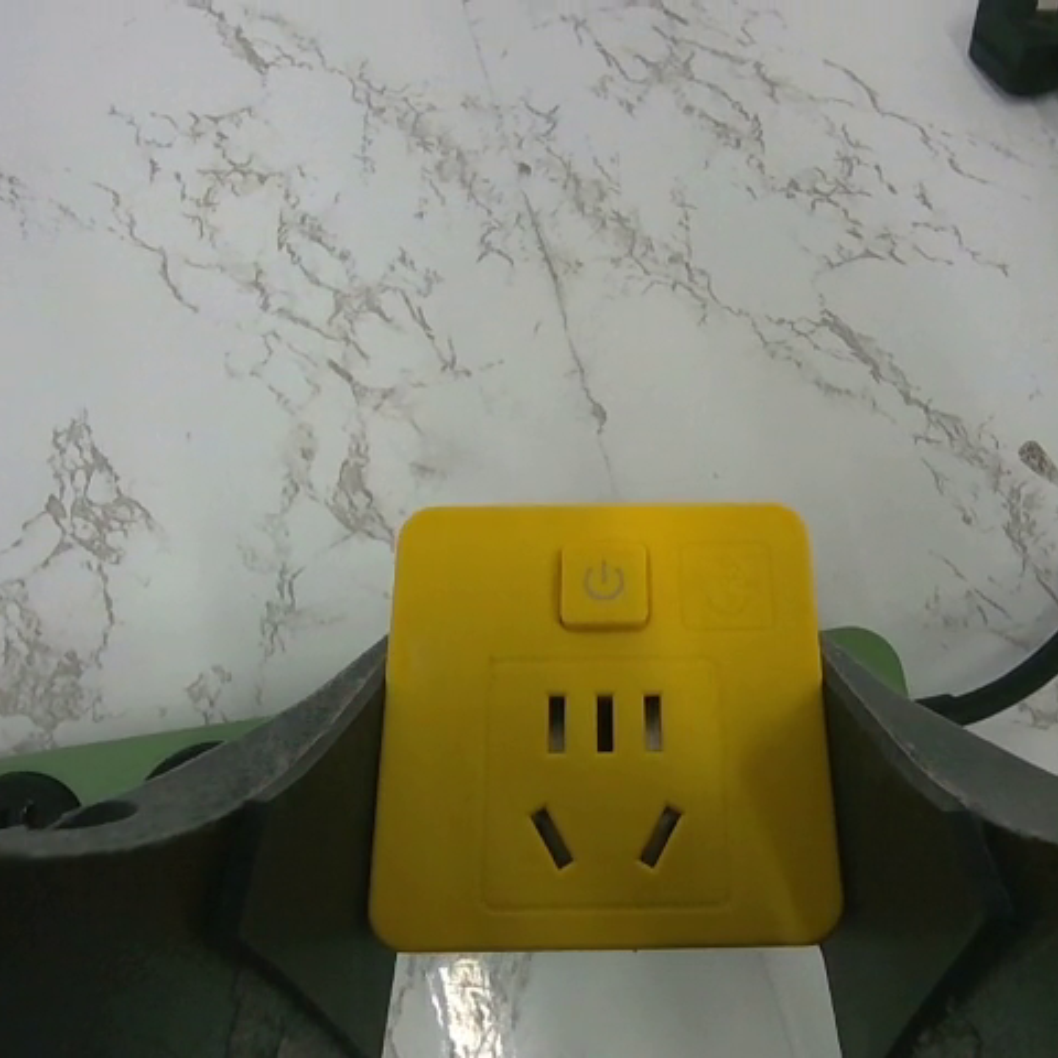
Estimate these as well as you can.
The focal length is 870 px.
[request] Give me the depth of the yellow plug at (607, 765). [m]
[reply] It's roughly 0.110 meters from the lens.
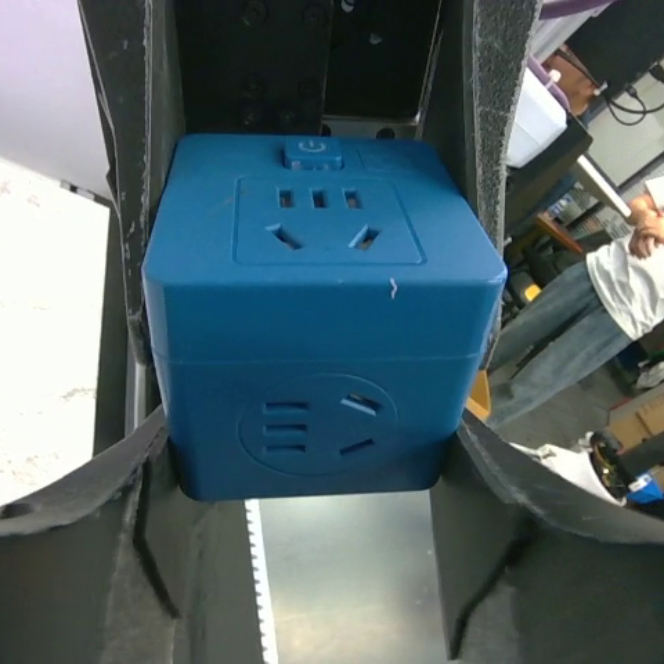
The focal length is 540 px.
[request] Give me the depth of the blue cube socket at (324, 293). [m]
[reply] It's roughly 0.084 meters from the lens.
